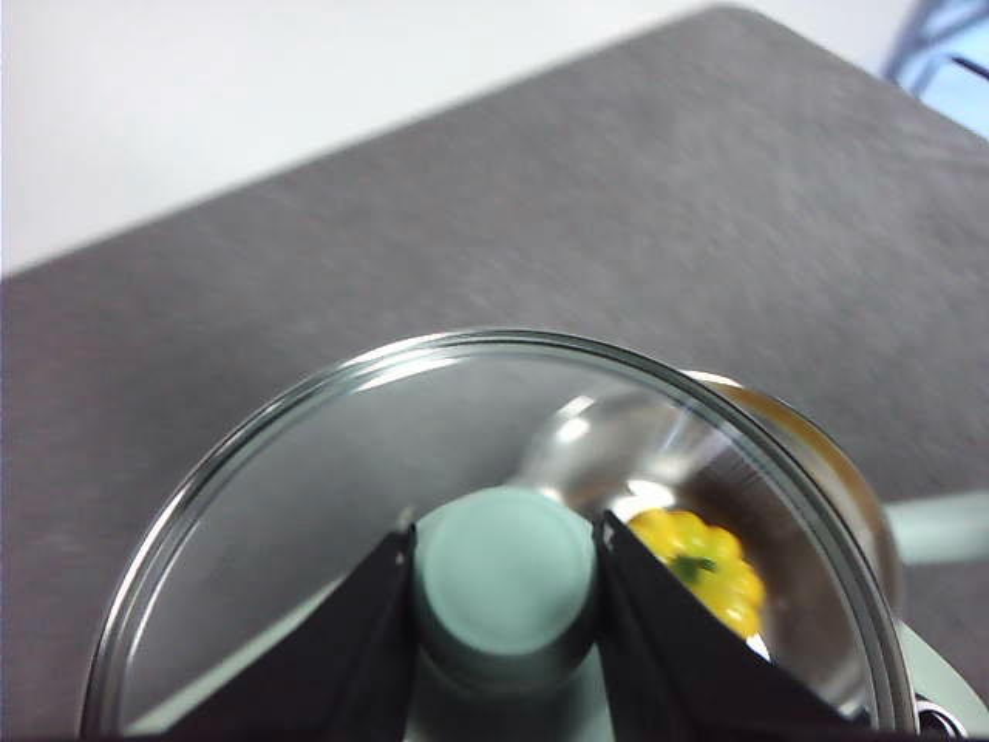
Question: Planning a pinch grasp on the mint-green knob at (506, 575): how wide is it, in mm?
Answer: I'd say 28 millimeters.

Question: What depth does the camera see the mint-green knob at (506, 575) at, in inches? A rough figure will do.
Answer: Its depth is about 4 inches.

